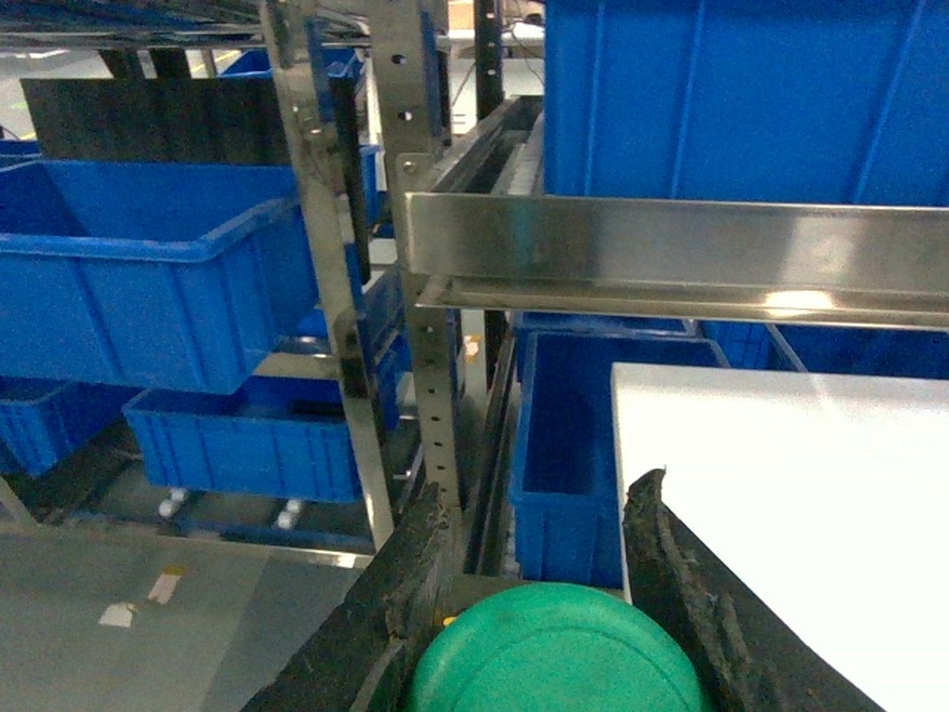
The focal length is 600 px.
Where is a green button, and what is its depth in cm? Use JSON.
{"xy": [558, 654], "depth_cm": 6.8}
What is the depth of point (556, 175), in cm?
47.7
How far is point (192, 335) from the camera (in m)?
0.588
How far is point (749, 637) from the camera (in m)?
0.065
